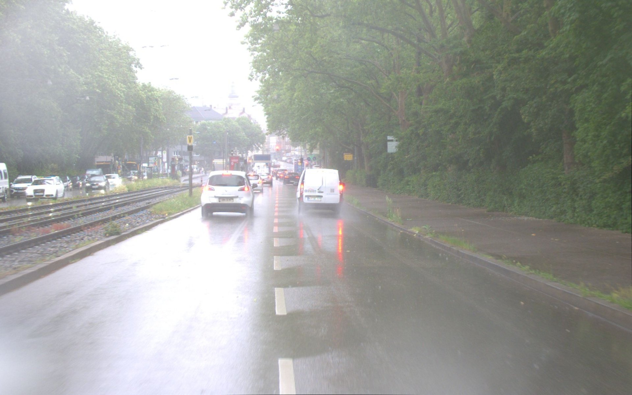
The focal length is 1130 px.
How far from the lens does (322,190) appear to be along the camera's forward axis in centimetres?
4278

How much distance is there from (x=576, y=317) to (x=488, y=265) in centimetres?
712

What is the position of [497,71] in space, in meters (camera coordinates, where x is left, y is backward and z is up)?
(-5.65, -34.72, 3.72)

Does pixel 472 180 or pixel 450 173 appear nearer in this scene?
pixel 472 180

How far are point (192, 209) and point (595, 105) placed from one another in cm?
1986

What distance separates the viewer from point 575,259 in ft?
63.2

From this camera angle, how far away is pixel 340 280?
54.6ft

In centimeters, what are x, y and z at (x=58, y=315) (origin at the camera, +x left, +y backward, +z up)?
(277, -1221, -131)

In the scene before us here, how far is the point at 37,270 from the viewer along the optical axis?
16.4 meters

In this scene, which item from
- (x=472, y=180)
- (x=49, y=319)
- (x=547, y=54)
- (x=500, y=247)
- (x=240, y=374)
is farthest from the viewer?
(x=472, y=180)

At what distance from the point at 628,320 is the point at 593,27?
44.4 feet

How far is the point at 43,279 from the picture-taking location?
16037 mm

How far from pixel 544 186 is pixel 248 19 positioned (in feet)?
82.3

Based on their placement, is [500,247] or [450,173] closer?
[500,247]

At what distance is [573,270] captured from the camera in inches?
657

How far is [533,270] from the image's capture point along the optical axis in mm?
16759

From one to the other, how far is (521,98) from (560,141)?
10.5 feet

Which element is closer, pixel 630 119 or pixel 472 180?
pixel 630 119

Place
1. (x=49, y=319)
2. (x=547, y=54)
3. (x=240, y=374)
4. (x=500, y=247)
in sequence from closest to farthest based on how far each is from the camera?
(x=240, y=374) → (x=49, y=319) → (x=500, y=247) → (x=547, y=54)

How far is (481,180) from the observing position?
4494 cm

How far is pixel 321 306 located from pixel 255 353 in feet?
12.5

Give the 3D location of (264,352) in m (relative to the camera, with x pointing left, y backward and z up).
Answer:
(0.43, -9.76, -1.37)

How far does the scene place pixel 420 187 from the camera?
65678 millimetres
